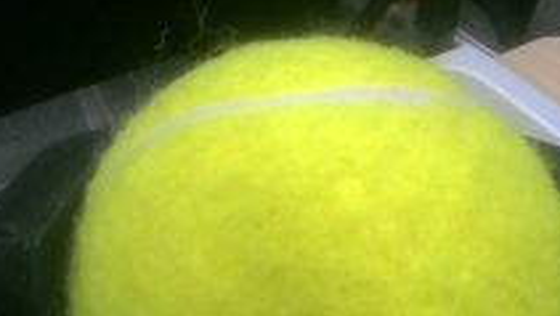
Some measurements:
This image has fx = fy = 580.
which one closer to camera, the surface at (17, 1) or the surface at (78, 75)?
The surface at (17, 1) is in front.
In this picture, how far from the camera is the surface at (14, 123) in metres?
The surface at (14, 123) sits about 1.294 m away.
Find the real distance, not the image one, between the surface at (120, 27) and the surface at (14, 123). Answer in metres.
Approximately 0.392 m.
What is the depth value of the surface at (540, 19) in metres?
Roughly 1.598 m from the viewpoint.
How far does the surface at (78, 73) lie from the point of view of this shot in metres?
1.135 m or so.
